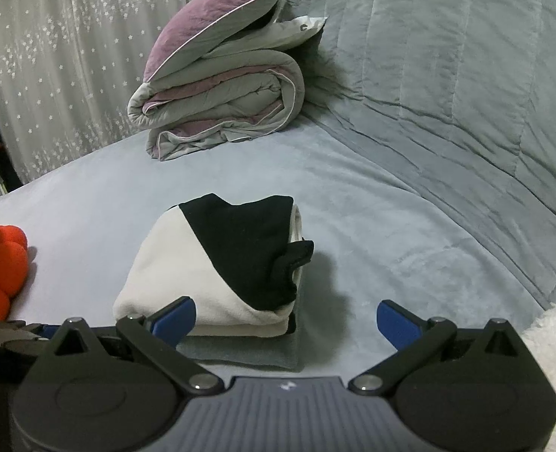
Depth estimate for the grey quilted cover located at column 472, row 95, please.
Somewhere near 31.3 cm.
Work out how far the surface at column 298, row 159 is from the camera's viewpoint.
About 60.0 cm.
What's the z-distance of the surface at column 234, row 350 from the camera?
Its depth is about 24.5 cm.
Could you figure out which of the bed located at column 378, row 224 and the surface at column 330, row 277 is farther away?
The more distant is the bed located at column 378, row 224.
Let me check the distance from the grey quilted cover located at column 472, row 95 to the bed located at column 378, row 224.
About 25.6 cm apart.
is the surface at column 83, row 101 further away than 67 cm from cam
yes
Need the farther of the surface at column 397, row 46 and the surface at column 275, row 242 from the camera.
It's the surface at column 397, row 46.
